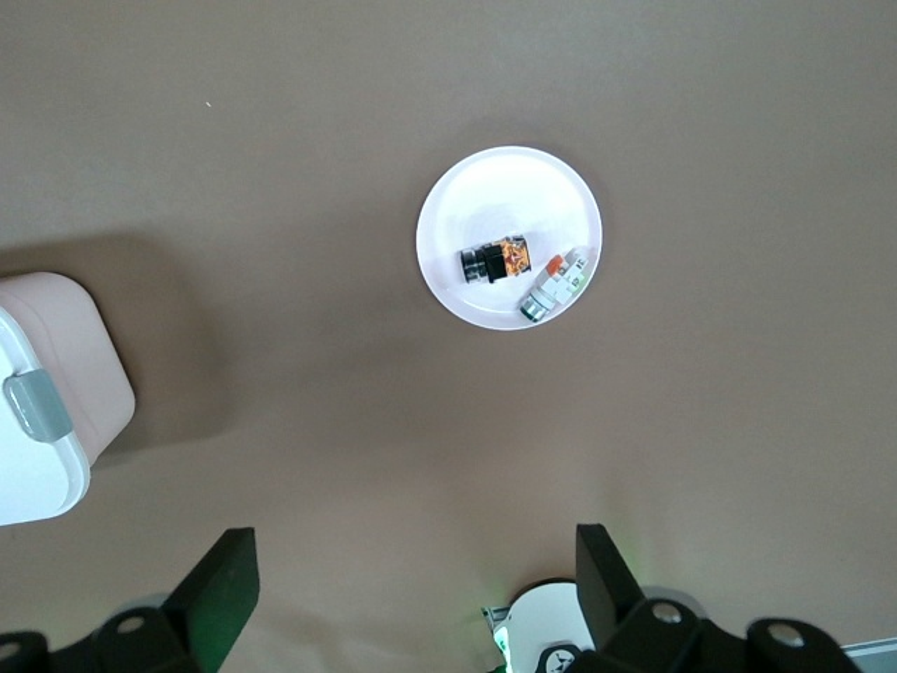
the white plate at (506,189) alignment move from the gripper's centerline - right: 6.9 cm, up: 16.3 cm
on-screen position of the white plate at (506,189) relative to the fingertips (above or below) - above
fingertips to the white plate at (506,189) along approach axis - 39.5 cm
